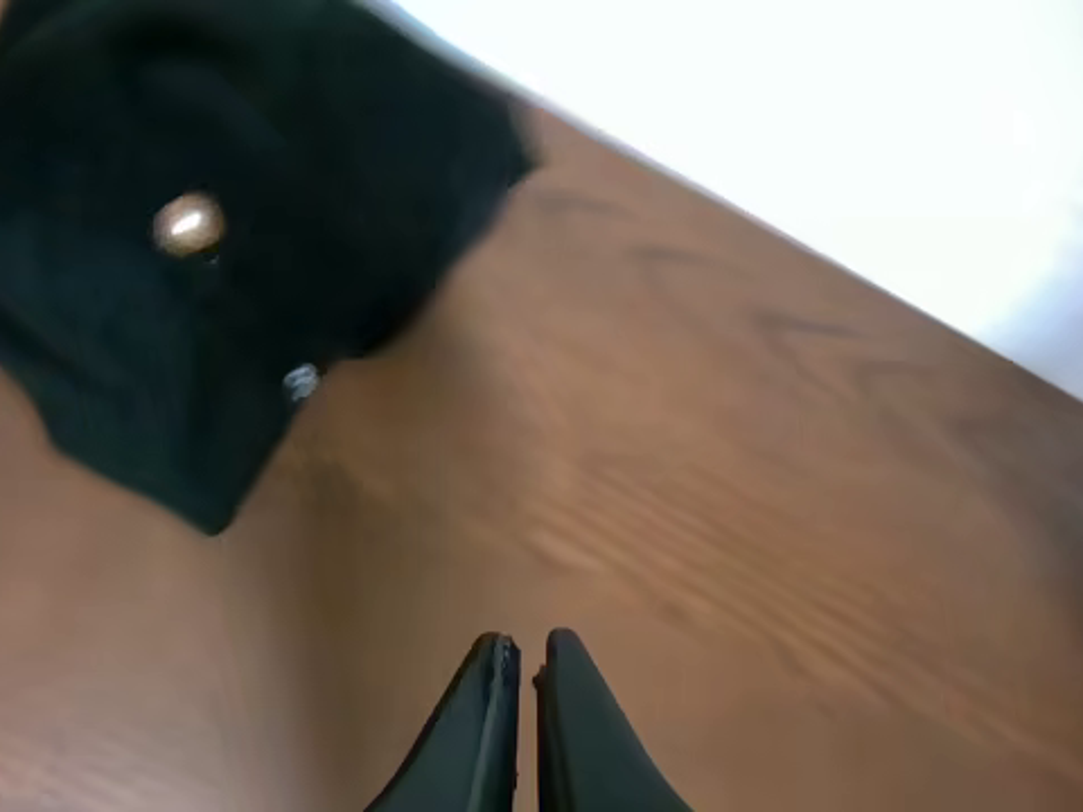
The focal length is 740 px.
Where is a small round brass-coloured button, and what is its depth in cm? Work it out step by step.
Pixel: (188, 226)
Edge pixels: (156, 242), (219, 211)
Size in pixels = √((219 - 156)² + (242 - 211)²) = 70 px
Actual size ≈ 3.8 cm
Depth = focal length × actual size / size in pixels = 740 × 3.8 / 70 = 40.2 cm
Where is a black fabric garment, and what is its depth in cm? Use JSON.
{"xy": [269, 104], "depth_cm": 44.3}
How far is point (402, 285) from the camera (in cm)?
45.5
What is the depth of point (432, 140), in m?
0.481
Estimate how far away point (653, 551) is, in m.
0.467
